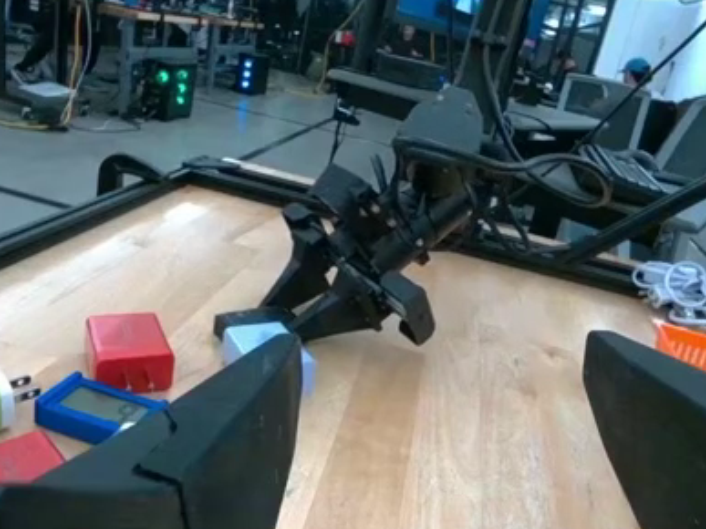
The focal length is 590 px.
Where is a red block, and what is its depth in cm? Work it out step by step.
Pixel: (128, 349)
Endpoints: (86, 353), (172, 353)
Size in the image = 172 - 86 = 86 px
Actual size ≈ 5.1 cm
Depth = focal length · actual size / size in the image = 590 · 5.1 / 86 = 35.0 cm
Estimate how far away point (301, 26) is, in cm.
484.6
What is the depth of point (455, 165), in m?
0.439
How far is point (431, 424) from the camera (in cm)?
40.7
